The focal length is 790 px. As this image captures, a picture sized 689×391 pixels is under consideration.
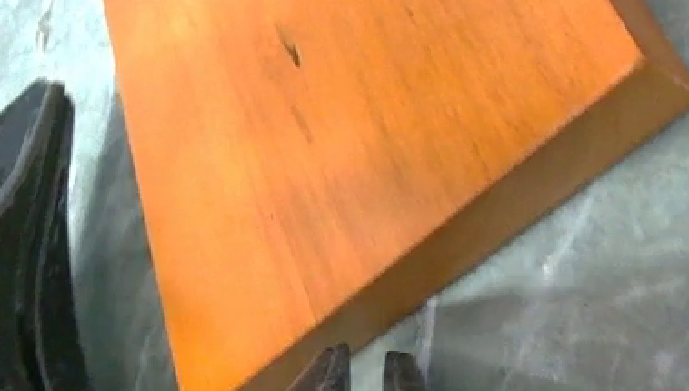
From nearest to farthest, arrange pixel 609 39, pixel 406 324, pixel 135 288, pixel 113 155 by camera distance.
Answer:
pixel 609 39 < pixel 406 324 < pixel 135 288 < pixel 113 155

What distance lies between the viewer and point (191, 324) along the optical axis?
17.5cm

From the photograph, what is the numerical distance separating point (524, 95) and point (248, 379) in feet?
0.26

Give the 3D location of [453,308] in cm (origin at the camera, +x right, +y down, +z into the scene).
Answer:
(2.1, 2.1, 14.6)

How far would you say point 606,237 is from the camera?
125 millimetres

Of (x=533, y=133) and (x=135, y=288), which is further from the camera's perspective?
(x=135, y=288)

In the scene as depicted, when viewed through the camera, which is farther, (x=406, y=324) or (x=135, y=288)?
(x=135, y=288)

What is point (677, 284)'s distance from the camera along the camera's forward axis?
11.4cm

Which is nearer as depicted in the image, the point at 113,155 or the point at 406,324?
the point at 406,324

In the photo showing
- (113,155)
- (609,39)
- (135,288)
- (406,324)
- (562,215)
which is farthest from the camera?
(113,155)

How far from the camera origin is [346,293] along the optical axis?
0.458ft

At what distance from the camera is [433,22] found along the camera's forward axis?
13.6cm

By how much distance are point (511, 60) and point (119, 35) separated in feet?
0.45

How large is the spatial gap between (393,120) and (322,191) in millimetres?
20

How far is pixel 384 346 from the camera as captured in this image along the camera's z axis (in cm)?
15.7

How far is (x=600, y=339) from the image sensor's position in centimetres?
12.2

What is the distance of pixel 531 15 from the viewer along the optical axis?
0.12 m

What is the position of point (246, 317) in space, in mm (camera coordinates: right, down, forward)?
(-20, 25, 160)

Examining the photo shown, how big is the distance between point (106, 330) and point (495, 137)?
169mm

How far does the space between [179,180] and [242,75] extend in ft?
0.10

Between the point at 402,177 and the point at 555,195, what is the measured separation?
26 mm

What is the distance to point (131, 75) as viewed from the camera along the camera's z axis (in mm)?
214

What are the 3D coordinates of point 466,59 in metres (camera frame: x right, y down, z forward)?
(0.020, -0.022, 0.129)
